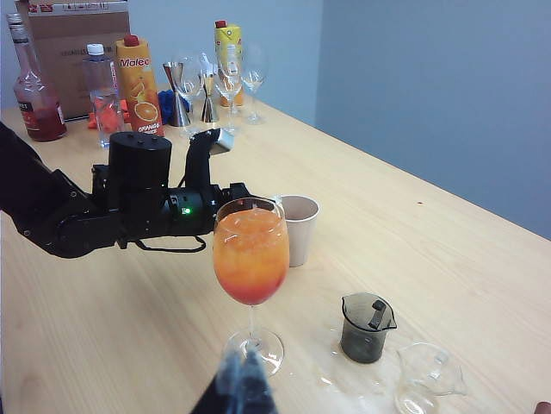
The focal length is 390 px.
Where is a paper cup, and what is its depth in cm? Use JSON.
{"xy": [297, 228], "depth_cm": 55.9}
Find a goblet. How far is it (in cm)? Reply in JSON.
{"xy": [251, 260], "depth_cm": 35.9}
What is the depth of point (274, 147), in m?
0.990
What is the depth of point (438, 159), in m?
1.845
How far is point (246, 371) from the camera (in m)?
0.445
